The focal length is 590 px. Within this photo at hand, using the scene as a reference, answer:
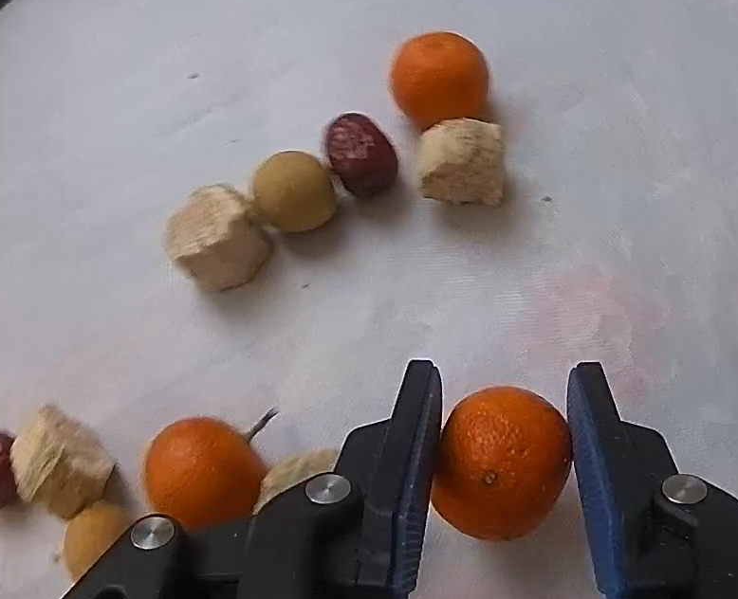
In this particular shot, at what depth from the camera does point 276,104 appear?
19.8 centimetres

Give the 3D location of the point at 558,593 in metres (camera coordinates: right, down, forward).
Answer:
(0.044, 0.076, 0.130)

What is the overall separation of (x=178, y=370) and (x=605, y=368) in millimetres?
122

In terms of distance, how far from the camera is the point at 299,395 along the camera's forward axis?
159 mm

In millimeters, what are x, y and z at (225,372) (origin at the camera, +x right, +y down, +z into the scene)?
(-42, 21, 165)

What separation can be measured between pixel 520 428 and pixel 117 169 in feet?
0.55

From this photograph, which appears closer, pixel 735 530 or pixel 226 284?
pixel 735 530

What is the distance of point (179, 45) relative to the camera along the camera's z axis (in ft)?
0.71

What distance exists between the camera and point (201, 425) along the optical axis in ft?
0.44

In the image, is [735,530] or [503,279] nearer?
[735,530]

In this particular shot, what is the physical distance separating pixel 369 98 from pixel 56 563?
0.19 meters

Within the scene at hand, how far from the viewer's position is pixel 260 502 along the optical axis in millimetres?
130

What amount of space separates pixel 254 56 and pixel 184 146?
0.148 ft

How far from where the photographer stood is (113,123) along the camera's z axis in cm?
20.7

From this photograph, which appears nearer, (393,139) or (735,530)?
(735,530)

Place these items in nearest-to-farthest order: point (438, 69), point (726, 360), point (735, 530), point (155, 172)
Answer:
point (735, 530) → point (726, 360) → point (438, 69) → point (155, 172)

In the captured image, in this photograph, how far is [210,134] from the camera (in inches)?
7.77

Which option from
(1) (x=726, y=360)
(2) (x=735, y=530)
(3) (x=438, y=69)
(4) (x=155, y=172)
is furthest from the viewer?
(4) (x=155, y=172)

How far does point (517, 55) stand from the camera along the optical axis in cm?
19.2

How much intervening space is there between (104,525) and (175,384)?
0.158 feet

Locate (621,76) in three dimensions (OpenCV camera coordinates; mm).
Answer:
(88, -80, 183)

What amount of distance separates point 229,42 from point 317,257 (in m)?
0.11

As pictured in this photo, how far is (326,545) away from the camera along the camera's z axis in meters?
0.08
